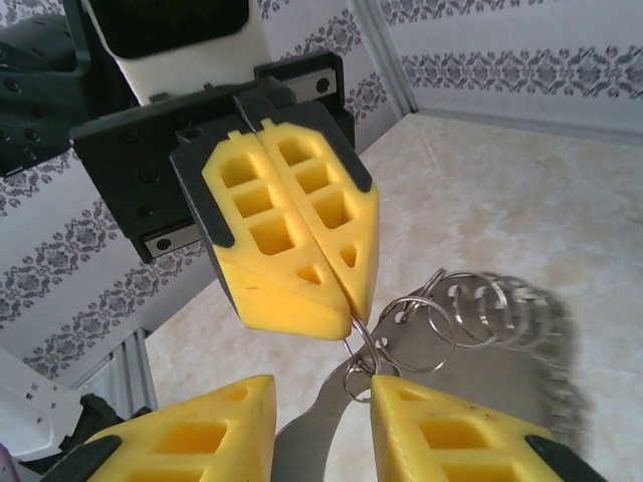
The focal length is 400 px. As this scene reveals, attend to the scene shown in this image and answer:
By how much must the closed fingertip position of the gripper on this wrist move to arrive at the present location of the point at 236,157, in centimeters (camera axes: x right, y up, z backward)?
(-2.6, 6.1, -2.4)

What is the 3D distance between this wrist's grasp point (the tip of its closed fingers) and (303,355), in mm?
445

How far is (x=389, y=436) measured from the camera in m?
0.07

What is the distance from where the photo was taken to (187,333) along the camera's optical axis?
2.264 ft

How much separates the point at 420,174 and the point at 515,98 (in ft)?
0.64

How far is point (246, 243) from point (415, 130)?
0.75 meters

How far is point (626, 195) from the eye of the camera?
449mm

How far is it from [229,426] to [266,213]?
0.06 metres

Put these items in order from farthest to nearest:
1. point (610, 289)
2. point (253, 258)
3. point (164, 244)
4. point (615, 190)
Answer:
1. point (615, 190)
2. point (610, 289)
3. point (164, 244)
4. point (253, 258)

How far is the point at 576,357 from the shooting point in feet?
1.18

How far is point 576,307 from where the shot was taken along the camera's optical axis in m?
0.39

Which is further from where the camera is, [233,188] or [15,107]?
[15,107]

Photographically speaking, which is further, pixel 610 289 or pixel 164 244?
pixel 610 289

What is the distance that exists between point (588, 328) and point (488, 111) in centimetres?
46.8

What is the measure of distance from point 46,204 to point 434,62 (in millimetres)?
720

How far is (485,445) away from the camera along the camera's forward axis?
65mm

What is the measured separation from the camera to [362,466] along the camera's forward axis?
0.39m

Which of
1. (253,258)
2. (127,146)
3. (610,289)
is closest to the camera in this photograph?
(253,258)

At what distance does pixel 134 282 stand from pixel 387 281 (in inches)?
19.24

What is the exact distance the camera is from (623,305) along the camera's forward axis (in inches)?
14.59

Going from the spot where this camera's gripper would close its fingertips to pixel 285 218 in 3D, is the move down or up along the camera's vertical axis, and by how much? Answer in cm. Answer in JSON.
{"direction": "up", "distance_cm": 4.3}

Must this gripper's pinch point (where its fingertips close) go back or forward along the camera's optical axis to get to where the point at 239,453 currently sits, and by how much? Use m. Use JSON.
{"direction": "back", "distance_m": 0.032}

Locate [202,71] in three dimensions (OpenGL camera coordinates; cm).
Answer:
(-4.4, 6.3, -14.4)

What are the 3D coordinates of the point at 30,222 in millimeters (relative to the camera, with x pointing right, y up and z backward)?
(-470, 37, -631)

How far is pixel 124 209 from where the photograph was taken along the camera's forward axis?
0.14 meters

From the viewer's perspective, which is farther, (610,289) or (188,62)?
(610,289)

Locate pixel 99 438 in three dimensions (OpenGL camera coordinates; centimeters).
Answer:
(-3.7, -3.2, -6.5)
